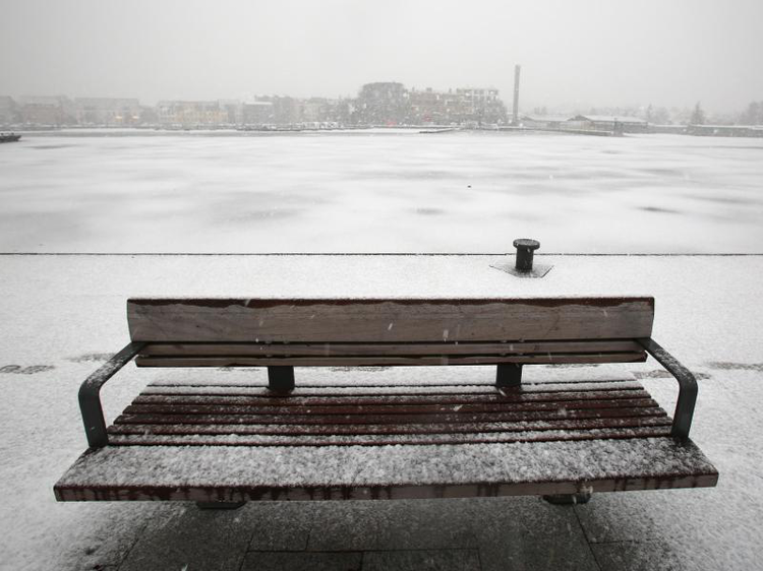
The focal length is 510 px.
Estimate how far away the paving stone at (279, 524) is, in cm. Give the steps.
Edge pixels: (253, 526), (311, 526)
Physical size ~ 28.7 cm
Size in pixels = 311 - 253 = 58 px
Distance from the camera = focal length * physical size / size in pixels = 510 * 28.7 / 58 = 252.4 cm
